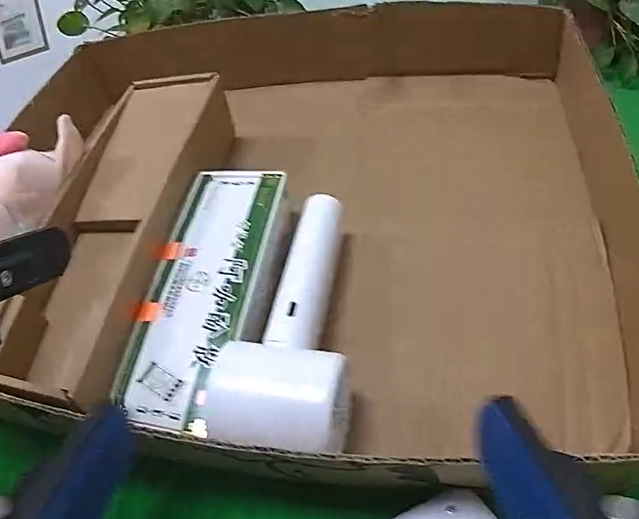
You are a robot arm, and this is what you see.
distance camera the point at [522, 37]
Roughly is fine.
38 centimeters
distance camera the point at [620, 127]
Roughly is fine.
26 centimeters
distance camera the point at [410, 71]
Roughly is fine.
43 centimeters
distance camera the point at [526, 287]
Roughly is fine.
28 centimeters
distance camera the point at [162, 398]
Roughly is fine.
24 centimeters
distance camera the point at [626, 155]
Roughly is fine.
25 centimeters
